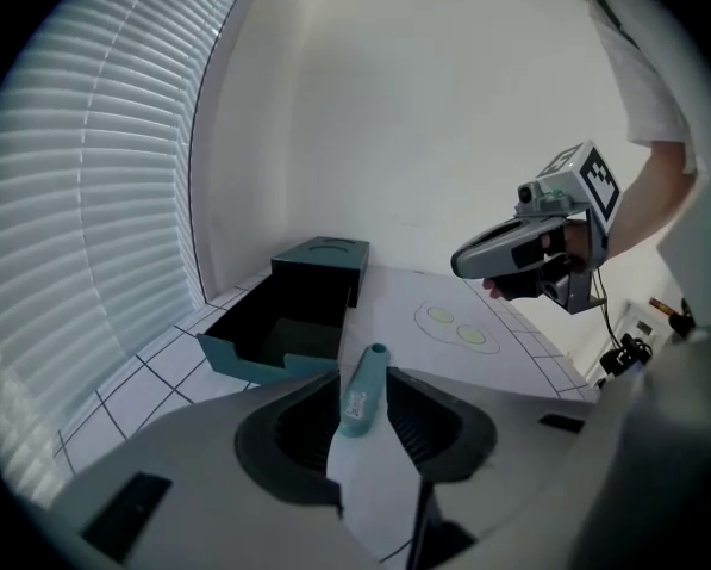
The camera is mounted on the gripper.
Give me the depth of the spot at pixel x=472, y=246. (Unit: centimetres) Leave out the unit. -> 14.1
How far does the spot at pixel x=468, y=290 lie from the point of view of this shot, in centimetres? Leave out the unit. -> 39.7
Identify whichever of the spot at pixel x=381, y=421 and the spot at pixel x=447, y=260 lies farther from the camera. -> spot at pixel x=447, y=260
